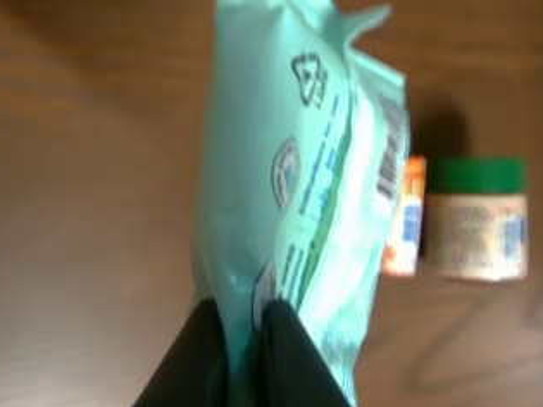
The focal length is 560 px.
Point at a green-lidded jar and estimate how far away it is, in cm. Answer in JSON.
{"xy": [478, 242], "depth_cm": 36.6}
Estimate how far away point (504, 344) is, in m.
0.457
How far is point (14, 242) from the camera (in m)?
0.294
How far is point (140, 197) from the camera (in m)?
0.325
